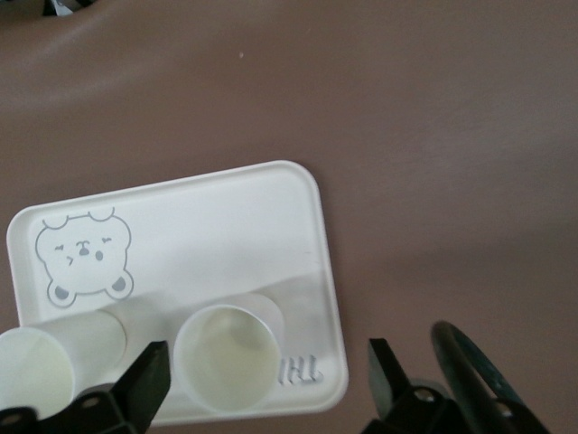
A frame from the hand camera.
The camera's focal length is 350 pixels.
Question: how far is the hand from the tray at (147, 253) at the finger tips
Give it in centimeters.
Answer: About 21.3 centimeters.

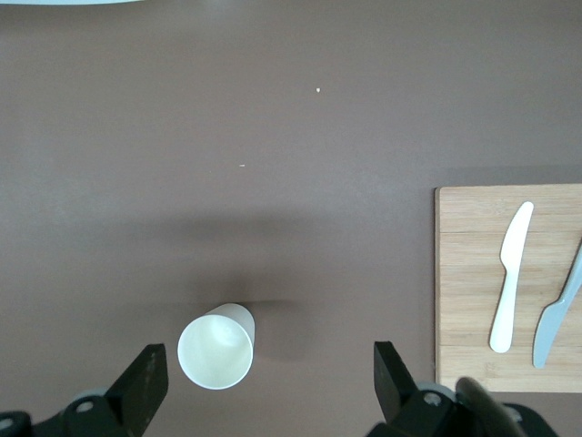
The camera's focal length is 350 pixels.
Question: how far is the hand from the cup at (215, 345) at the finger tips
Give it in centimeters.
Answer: About 28.0 centimeters.

